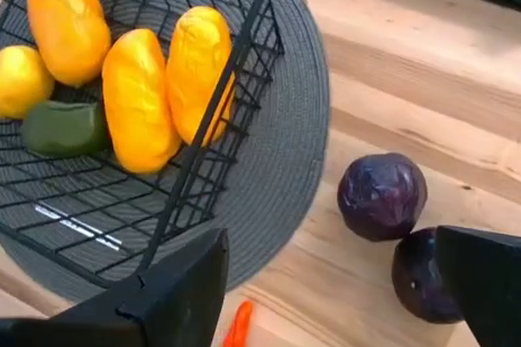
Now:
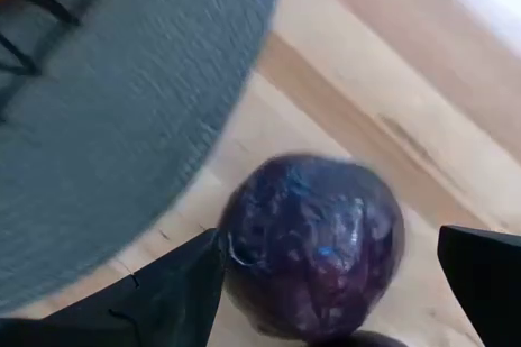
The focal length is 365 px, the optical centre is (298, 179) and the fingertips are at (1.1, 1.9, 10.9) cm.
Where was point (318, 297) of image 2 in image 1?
[389, 206]
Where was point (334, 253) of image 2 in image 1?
[389, 186]
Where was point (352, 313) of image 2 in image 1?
[407, 207]
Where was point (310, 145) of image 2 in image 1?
[366, 152]
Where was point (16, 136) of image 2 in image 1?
[232, 193]
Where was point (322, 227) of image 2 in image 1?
[381, 178]
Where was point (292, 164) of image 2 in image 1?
[361, 160]
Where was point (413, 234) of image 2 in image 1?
[433, 179]
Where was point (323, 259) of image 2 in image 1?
[386, 190]
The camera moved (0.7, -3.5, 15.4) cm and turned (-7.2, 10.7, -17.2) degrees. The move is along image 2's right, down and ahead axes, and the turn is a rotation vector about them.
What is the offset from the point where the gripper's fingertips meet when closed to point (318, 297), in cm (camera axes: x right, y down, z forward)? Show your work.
Same point in image 1: (389, 206)
Lens distortion: small
With the camera's turn undone = (389, 206) rotated by (7.2, -10.7, 17.2) degrees = (315, 175)
Shift in y = 175 - 297 = -122 px
Pixels from centre = 175 - 179 = -4 px
Depth = (focal length * move down - pixels from centre * move ahead) / shift = (365 * (-3.5) - (-4) * 15.4) / (-122) = (-1277.5 - (-61.6)) / (-122) = -1215.9 / (-122) = 10.0 cm
Right of the camera = (x - centre x) * depth / focal length = (318 - 298) * 10.0 / 365 = 0.5 cm
Down from the camera = (y - centre y) * depth / focal length = (297 - 179) * 10.0 / 365 = 3.2 cm
From the fingertips = (right, down, depth) - fingertips = (0.5, 3.2, 10.0) - (1.1, 1.9, 10.9) = (-0.6, 1.3, -0.9) cm
Between the fingers? yes
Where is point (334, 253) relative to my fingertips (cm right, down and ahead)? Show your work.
Same point in image 1: (389, 186)
Lens distortion: small
With the camera's turn undone = (389, 186) rotated by (7.2, -10.7, 17.2) degrees = (321, 157)
Shift in y = 157 - 253 = -96 px
Pixels from centre = 157 - 179 = -22 px
Depth = (focal length * move down - pixels from centre * move ahead) / shift = (365 * (-3.5) - (-22) * 15.4) / (-96) = (-1277.5 - (-338.8)) / (-96) = -938.7 / (-96) = 9.8 cm
Right of the camera = (x - centre x) * depth / focal length = (334 - 298) * 9.8 / 365 = 1.0 cm
Down from the camera = (y - centre y) * depth / focal length = (253 - 179) * 9.8 / 365 = 2.0 cm
From the fingertips = (right, down, depth) - fingertips = (1.0, 2.0, 9.8) - (1.1, 1.9, 10.9) = (-0.1, 0.1, -1.1) cm
Between the fingers? yes
